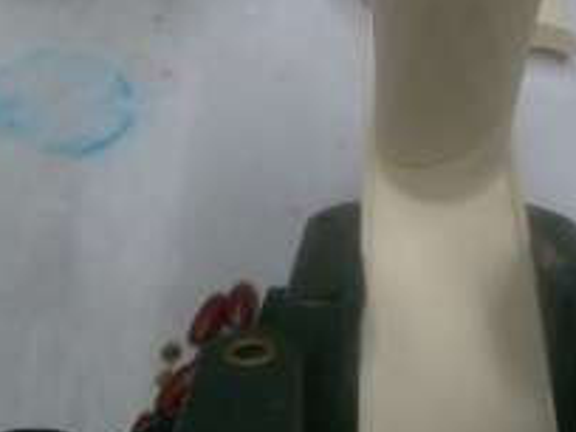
Q: How far back from the lens is the surface at 481,419? Roughly is fine. Don't use digits.
A: three inches
Q: How far would I have to move to get from the surface at 77,111 to the surface at 309,196 in a straight line? Roughly is fine. Don't use digits.
A: three inches
Q: Estimate the distance from the camera to the surface at 280,269. Roughly is fine. Don't use digits.
A: seven inches
Q: I'm trying to tell which is farther from the camera, the surface at 86,297 or the surface at 77,111.
A: the surface at 77,111
Q: What is the Euclidean distance between the surface at 280,269 and the surface at 481,419? Roughly is fine. Don't use digits.
A: five inches
Q: what depth is the surface at 309,196 at
Roughly is fine. Don't use digits.
A: eight inches
